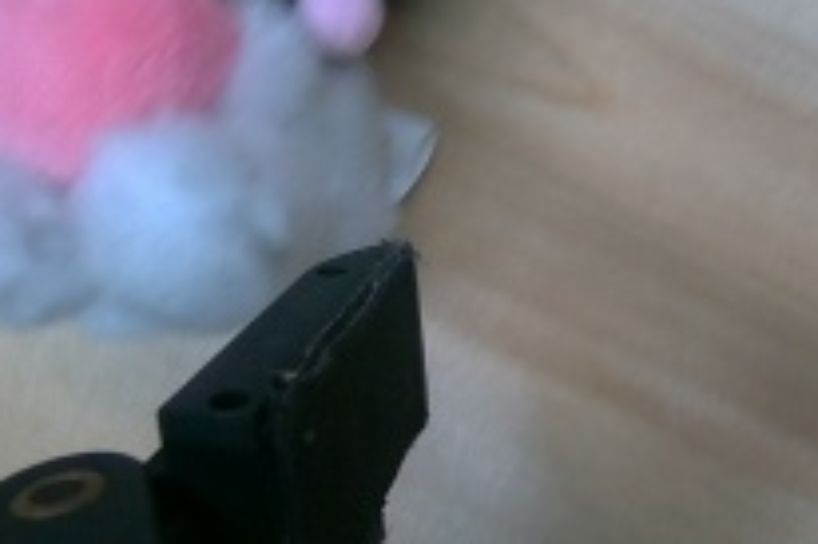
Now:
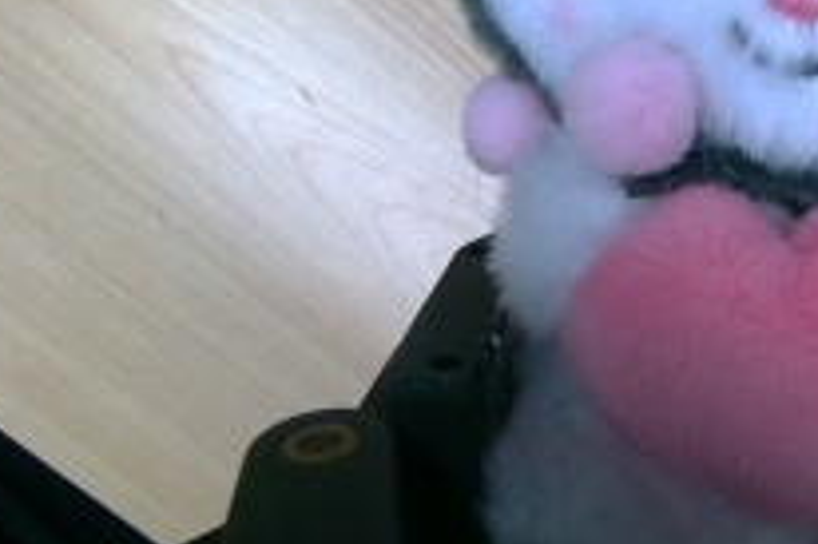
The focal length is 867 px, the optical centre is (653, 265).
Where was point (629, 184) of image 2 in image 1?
moved
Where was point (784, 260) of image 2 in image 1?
moved
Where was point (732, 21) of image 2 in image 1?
moved
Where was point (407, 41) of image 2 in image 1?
out of view
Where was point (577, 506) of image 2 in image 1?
moved
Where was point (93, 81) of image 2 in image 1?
out of view
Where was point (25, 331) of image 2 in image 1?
out of view
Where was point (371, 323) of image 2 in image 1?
out of view
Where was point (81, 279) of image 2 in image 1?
out of view
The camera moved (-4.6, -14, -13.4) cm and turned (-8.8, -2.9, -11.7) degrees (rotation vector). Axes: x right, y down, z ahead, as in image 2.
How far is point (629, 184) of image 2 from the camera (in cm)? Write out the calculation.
Match in image 1: it moved, so can't triangulate
Depth by eye ~ 7.4 cm
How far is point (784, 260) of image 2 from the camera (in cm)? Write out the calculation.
Match in image 1: it moved, so can't triangulate
Depth by eye ~ 7.0 cm
